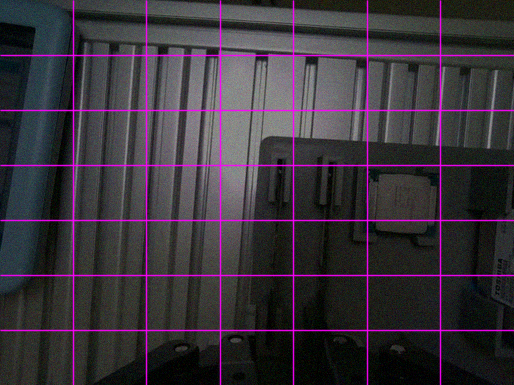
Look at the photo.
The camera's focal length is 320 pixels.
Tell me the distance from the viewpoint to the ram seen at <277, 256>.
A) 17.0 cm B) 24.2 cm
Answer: B)
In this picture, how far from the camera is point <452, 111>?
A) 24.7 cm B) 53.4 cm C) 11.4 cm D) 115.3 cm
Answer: A)
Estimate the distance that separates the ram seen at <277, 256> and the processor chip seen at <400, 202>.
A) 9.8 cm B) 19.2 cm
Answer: A)
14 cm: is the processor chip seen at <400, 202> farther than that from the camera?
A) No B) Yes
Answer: B)
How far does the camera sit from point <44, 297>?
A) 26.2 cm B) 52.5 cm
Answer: A)
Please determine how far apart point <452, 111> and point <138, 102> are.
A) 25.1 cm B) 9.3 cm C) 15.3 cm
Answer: A)
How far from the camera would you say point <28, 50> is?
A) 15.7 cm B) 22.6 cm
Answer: B)
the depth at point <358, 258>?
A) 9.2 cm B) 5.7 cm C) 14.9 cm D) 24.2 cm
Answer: D)
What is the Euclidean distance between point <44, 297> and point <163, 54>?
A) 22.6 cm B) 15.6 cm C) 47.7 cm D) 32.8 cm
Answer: A)
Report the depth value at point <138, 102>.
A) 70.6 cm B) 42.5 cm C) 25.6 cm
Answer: C)
